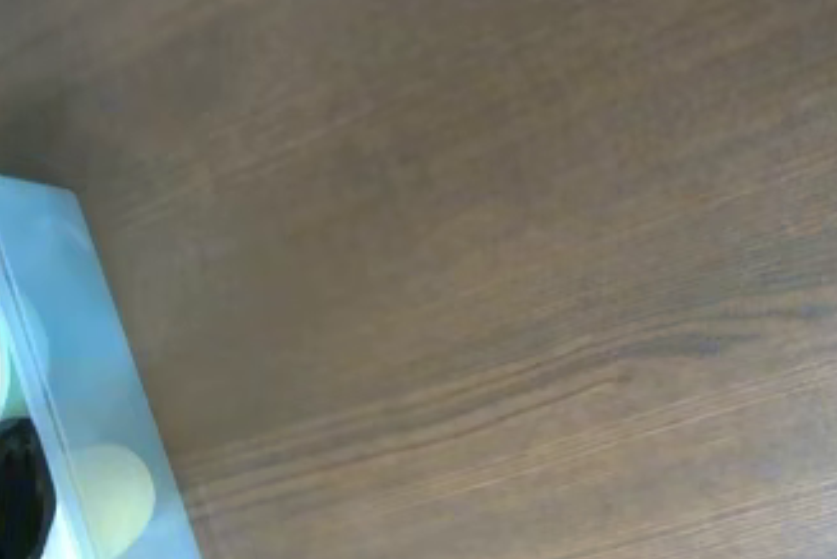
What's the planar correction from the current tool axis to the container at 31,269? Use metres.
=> Left 0.22 m; down 0.16 m
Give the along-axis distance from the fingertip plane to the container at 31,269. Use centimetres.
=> Approx. 29 cm
